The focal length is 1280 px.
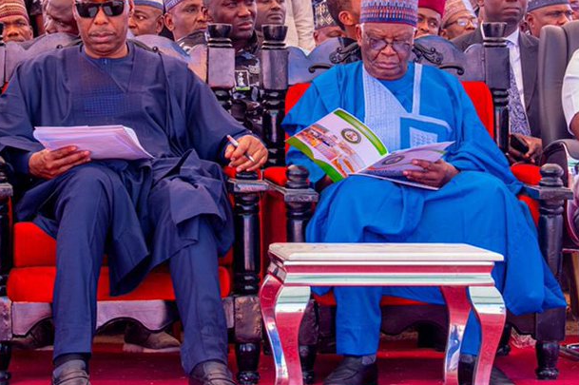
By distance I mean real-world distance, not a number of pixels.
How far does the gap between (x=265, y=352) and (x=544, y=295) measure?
53.5 inches

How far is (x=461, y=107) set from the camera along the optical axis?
5430 millimetres

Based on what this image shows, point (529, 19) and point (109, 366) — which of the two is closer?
point (109, 366)

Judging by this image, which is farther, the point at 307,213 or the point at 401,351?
the point at 401,351

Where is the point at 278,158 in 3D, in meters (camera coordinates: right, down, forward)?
(-0.05, -0.15, 5.55)

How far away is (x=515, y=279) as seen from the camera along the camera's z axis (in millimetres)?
4852

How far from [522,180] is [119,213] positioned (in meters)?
1.79

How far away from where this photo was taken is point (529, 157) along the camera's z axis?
5706 millimetres

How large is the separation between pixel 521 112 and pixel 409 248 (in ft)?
8.41

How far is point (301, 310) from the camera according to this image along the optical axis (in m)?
3.94

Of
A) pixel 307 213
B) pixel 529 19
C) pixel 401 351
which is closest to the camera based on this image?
pixel 307 213

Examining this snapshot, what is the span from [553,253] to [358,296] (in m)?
0.89

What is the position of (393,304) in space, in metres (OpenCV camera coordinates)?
(0.39, 0.43, 4.88)

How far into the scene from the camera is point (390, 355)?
18.5 feet

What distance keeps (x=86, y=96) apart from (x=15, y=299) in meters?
0.93

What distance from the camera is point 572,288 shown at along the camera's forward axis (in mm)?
6240

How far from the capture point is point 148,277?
15.6 feet

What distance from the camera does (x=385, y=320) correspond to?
4.92 m

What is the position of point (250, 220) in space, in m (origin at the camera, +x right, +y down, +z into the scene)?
(-0.15, 0.10, 4.85)

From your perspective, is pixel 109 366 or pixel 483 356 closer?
pixel 483 356

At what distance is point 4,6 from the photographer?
272 inches

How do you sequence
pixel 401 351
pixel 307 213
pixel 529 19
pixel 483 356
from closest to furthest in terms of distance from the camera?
pixel 483 356
pixel 307 213
pixel 401 351
pixel 529 19

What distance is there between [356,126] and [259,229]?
22.1 inches
